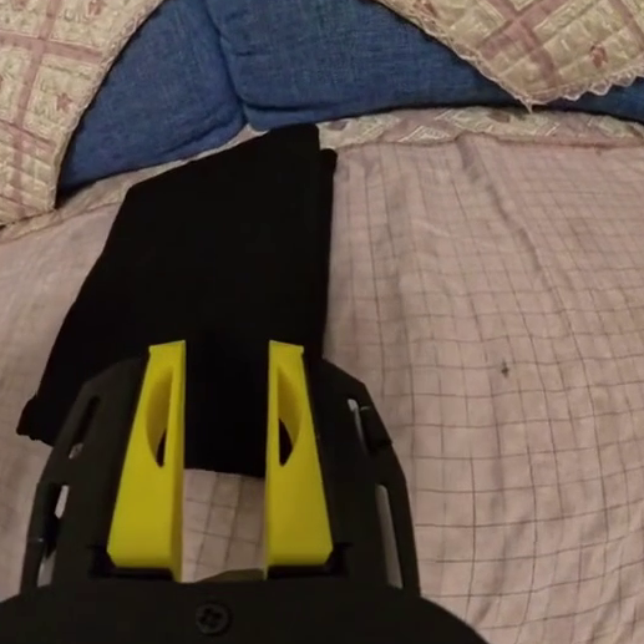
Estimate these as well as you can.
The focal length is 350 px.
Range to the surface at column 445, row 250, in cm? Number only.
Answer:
31.0
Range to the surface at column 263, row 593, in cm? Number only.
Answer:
4.5
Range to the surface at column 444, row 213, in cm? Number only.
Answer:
33.5
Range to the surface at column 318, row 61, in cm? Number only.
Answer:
40.9
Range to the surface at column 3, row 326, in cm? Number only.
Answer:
37.6
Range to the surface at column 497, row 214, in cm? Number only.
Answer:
32.4
